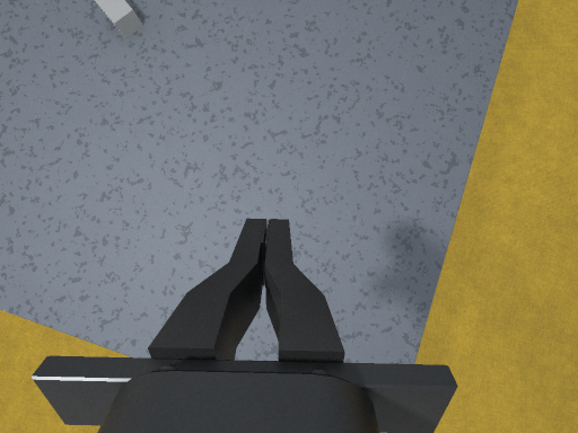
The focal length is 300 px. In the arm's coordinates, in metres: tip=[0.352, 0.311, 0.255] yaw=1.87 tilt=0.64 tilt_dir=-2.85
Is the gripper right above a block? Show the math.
Block: at (121, 16)
Going straight down, the gripper lands at: (281, 245)
Gap right in the picture ≈ -0.216 m
Gap up in the picture ≈ 0.293 m
Picture right, in the arm's axes = (cos(yaw), sin(yaw)) = (cos(1.87), sin(1.87)) = (-0.295, 0.956)
Picture up, in the arm's axes = (-sin(yaw), cos(yaw)) = (-0.956, -0.295)
Move = gap right * picture right + gap up * picture up = -0.216 * (-0.295, 0.956) + 0.293 * (-0.956, -0.295) = (-0.216, -0.293) m
Target = tip + move = (0.352, 0.311) + (-0.216, -0.293) = (0.136, 0.018) m
Length of the move = sqrt((-0.216)^2 + (-0.293)^2) = 0.364 m
Lined up (within 0.02 m)? 0.364 >= 0.02, so no
